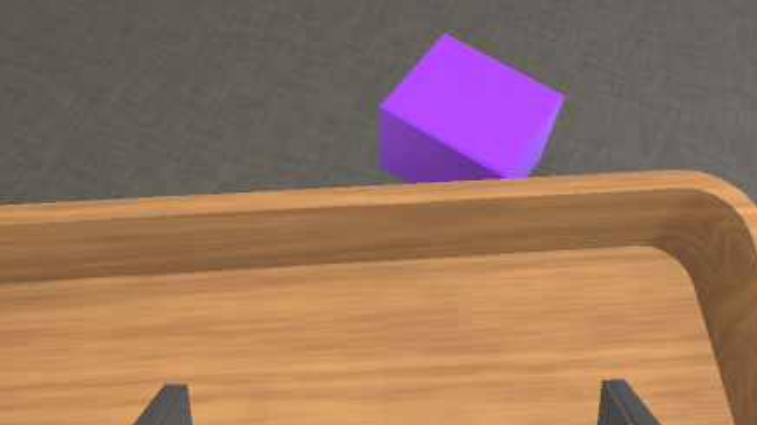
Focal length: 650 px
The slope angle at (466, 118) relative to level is 0°.
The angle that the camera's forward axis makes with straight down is 29°.
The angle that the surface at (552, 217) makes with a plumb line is 0°.
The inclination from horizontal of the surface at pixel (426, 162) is 90°.
